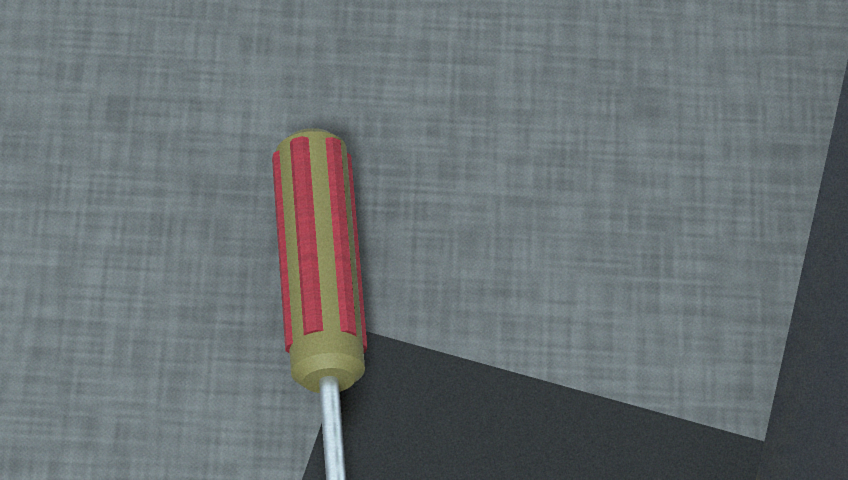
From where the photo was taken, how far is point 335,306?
88.4 centimetres

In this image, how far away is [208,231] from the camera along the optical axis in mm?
919

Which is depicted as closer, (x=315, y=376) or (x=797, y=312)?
(x=797, y=312)

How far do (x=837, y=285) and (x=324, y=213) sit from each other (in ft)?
1.355

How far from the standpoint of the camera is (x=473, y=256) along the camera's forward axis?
36.20 inches

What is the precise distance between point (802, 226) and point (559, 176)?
0.235 ft

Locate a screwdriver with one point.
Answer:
[320, 275]

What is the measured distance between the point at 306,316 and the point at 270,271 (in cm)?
3.6

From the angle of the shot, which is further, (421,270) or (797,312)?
(421,270)

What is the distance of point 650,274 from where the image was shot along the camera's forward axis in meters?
0.919

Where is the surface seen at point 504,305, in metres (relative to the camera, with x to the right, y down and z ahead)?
(0.023, 0.019, 0.911)

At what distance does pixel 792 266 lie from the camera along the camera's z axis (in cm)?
92.3

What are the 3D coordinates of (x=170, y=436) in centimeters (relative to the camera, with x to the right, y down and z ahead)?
(-7.0, 5.4, 88.4)

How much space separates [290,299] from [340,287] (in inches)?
0.58

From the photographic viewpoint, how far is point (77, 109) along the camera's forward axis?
0.939 metres

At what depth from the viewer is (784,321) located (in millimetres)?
913

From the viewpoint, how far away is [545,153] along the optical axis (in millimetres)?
939

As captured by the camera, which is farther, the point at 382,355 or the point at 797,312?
the point at 382,355
